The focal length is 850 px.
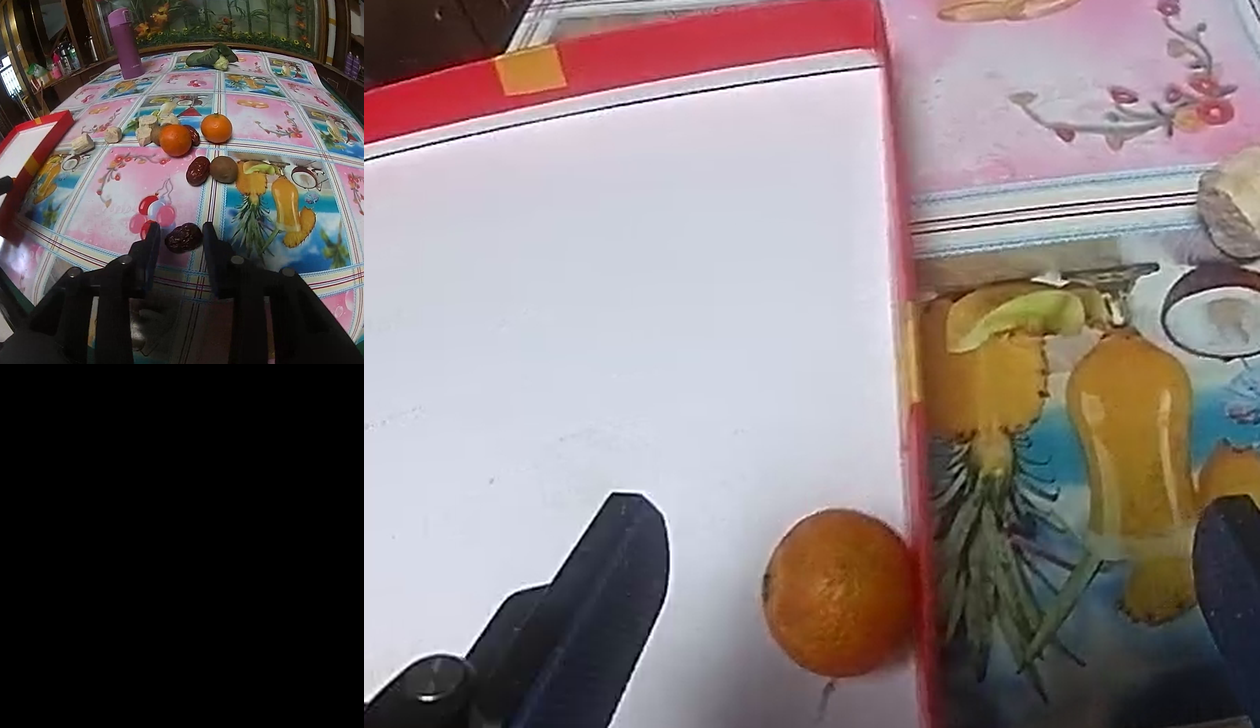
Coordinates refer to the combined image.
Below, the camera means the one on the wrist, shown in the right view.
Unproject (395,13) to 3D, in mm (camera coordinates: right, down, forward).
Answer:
(-801, -621, 1362)

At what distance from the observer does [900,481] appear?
7.28 inches

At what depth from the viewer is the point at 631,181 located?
0.850 ft

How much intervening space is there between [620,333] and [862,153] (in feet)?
0.289

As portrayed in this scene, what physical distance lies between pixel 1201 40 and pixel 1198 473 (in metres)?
0.160

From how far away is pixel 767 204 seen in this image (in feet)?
0.791

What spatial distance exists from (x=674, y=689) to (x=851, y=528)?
55 mm

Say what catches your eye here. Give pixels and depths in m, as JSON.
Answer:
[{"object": "red tray", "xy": [897, 230], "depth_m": 0.194}]

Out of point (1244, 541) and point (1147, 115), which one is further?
point (1147, 115)

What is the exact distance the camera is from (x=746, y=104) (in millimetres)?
269

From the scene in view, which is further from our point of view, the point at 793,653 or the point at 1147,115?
the point at 1147,115

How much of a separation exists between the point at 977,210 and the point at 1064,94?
2.24 inches

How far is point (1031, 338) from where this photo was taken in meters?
0.202

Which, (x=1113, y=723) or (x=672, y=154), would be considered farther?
(x=672, y=154)

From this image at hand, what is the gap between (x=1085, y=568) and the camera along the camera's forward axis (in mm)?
167

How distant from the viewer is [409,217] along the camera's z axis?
0.900ft

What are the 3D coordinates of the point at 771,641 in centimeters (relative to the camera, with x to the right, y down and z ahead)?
(-0.9, 5.7, 17.0)

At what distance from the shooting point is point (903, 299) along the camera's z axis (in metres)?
0.183
